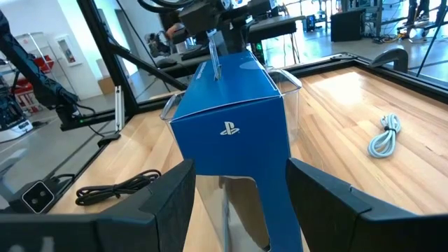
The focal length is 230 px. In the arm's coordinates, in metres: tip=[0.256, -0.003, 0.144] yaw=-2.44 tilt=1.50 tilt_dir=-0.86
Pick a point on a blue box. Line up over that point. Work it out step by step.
Blue box: at (229, 120)
Where the gripper would land: below the picture
Error right in the picture ≈ -0.003 m
Error up in the picture ≈ 0.024 m
Picture right, in the arm's axes = (cos(yaw), sin(yaw)) = (cos(-2.44), sin(-2.44)) = (-0.764, -0.645)
Picture up, in the arm's axes = (-sin(yaw), cos(yaw)) = (0.645, -0.764)
Move = error right × picture right + error up × picture up = -0.003 × (-0.764, -0.645) + 0.024 × (0.645, -0.764) = (0.018, -0.016) m
Target = tip + move = (0.256, -0.003) + (0.018, -0.016) = (0.274, -0.019) m
Length of the move = √(0.018² + (-0.016)²) = 0.024 m
Lined up to begin with (within 0.02 m)? 0.024 ≥ 0.02, so no
